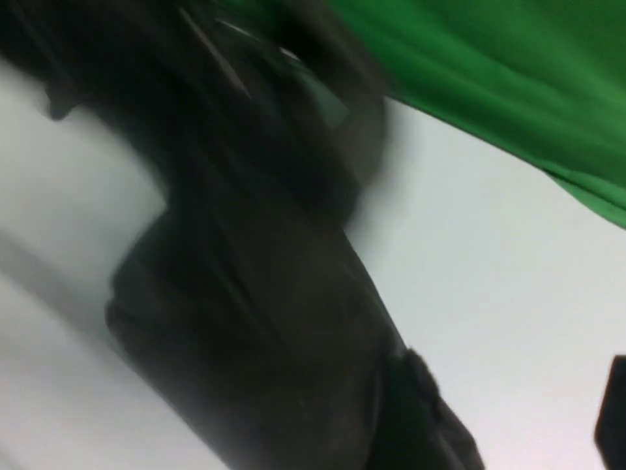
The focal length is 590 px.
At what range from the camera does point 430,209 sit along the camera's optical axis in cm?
54.8

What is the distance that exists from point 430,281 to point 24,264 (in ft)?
1.18

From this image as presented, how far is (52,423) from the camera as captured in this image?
44.8 centimetres

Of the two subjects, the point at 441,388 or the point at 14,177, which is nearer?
the point at 441,388

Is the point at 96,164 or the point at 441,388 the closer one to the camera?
the point at 441,388

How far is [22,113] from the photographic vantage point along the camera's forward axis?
613mm

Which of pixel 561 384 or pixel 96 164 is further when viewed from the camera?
pixel 96 164

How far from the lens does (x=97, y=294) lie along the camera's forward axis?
50.4cm

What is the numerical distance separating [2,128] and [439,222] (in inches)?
17.73

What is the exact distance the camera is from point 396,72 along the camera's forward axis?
593mm

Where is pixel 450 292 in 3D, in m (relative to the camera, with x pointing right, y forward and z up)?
(0.117, 0.505, -0.049)

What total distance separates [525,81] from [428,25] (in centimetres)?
9.8

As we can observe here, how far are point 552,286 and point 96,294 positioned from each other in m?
0.39

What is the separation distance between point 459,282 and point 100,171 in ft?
1.16

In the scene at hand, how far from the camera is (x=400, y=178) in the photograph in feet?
1.86

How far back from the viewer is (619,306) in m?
0.50

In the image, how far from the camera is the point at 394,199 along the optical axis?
1.820 feet

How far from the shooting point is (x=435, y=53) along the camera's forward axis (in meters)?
0.55

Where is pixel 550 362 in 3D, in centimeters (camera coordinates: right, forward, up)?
(18.8, 47.6, -10.1)

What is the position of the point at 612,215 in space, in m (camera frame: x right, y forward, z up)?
(0.269, 0.544, 0.018)

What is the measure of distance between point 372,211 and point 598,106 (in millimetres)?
204
